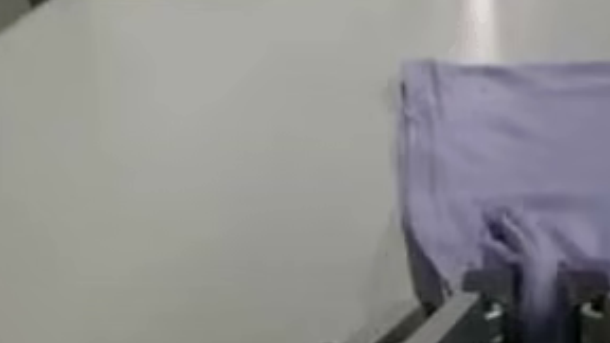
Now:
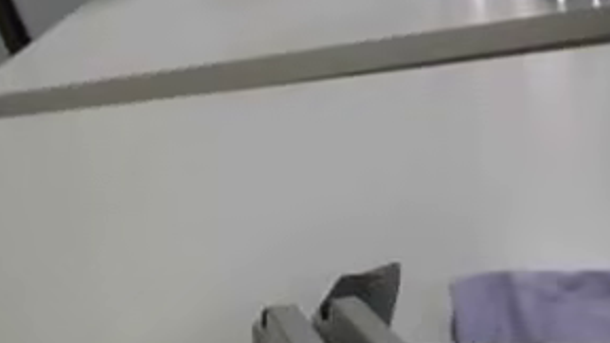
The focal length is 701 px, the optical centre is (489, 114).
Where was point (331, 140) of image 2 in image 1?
[335, 14]
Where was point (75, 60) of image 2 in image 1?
out of view
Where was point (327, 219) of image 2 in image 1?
[333, 47]
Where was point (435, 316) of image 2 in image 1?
[393, 85]
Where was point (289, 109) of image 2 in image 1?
out of view
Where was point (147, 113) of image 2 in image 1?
out of view
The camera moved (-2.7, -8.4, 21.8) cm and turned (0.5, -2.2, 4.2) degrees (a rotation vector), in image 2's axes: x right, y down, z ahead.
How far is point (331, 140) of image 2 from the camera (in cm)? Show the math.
Match in image 1: (335, 14)
Lens distortion: small
Corrected for the turn = (335, 14) rotated by (-0.5, 2.2, -4.2) degrees = (357, 31)
Disparity in y = 31 - 140 = -109 px
Pixels from centre = 31 - 114 = -83 px
Depth = (focal length · move down - pixels from centre · move ahead) / disparity = (701 · (-8.4) - (-83) · 21.8) / (-109) = (-5888.4 - (-1809.4)) / (-109) = -4079 / (-109) = 37.4 cm
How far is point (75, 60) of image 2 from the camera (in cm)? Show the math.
Match in image 1: out of view, so can't triangulate
Depth by eye ≈ 52.9 cm
